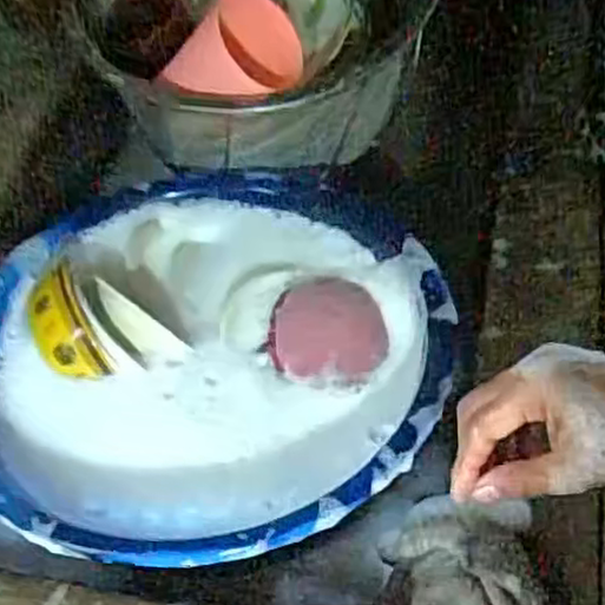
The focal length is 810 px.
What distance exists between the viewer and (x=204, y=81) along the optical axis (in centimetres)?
68.6

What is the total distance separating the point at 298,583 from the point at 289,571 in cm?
1.0

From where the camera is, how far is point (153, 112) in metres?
0.715

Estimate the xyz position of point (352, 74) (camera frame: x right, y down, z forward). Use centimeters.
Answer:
(4.1, -17.8, 69.8)

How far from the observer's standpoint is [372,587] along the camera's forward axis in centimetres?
53.0

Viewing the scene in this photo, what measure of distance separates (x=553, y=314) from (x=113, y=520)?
0.395 metres

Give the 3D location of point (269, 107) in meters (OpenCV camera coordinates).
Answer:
(-0.025, -0.146, 0.667)

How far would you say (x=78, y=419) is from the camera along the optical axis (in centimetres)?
59.3

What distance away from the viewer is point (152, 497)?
549mm

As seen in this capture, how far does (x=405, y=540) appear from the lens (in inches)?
19.68

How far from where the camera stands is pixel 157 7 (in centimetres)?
85.3

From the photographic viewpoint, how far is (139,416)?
0.596m

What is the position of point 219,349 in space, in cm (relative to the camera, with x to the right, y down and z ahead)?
(-6.3, 3.9, 62.7)

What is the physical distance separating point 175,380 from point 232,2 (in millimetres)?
299

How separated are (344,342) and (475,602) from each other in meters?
0.242

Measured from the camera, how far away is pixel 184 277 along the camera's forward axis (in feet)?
2.228

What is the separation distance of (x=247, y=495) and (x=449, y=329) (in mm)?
183
